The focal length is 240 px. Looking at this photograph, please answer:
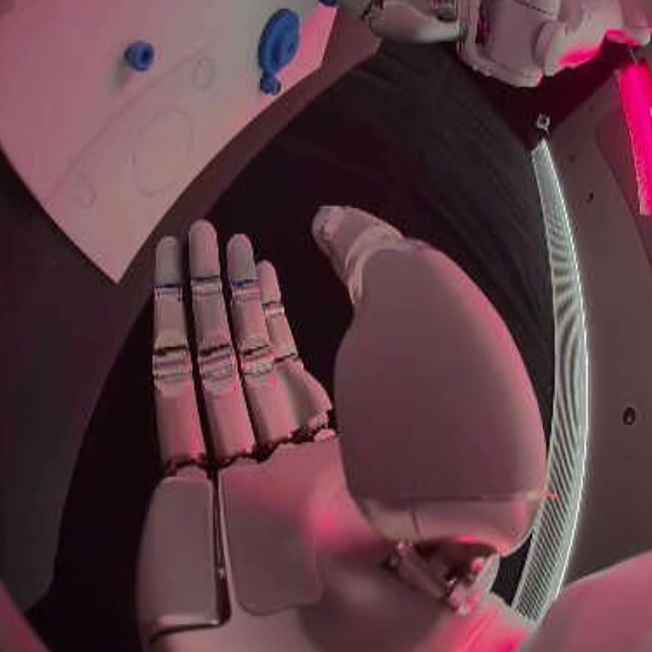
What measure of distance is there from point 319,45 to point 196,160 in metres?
0.250

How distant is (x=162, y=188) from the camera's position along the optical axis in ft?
0.565

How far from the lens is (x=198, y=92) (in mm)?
142

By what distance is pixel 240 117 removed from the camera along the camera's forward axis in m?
0.222

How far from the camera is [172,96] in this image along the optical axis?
120 mm

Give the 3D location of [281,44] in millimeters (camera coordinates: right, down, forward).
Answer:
(-49, -229, 167)

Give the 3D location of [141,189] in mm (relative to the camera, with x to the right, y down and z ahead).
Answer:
(-156, -87, 147)

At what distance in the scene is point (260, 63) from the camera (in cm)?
17.7

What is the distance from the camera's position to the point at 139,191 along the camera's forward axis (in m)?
0.146

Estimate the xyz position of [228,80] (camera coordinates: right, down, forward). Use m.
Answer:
(-0.097, -0.185, 0.163)

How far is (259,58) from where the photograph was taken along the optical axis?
6.79 inches

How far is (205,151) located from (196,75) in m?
0.081

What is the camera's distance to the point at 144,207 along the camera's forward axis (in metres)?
0.162

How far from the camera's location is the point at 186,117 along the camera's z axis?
148mm
